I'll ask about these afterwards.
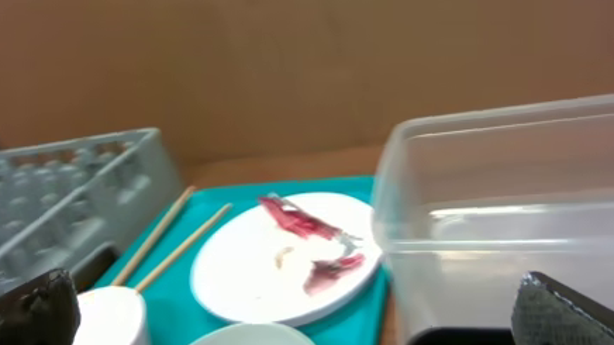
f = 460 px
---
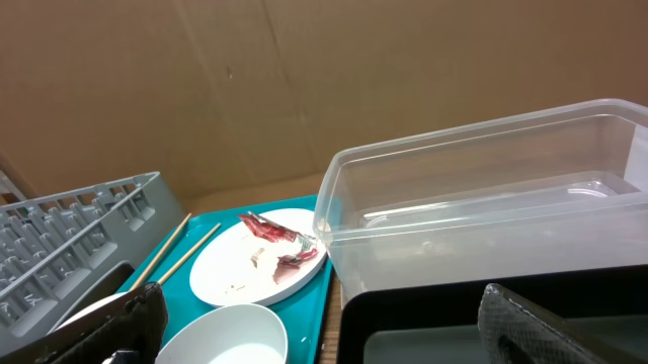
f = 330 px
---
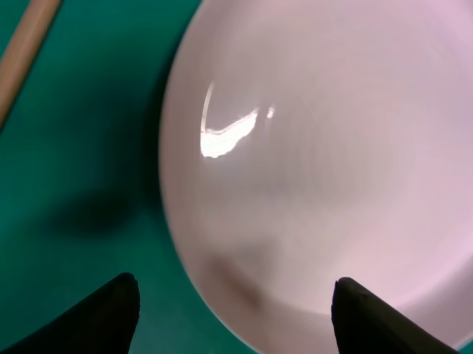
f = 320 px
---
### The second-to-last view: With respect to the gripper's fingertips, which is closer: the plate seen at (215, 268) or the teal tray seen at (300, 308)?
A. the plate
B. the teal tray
B. the teal tray

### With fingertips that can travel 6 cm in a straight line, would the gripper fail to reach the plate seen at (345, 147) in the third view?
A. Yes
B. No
A. Yes

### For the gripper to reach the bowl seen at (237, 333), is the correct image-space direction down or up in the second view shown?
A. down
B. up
A. down

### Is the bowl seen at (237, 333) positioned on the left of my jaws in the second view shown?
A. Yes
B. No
A. Yes

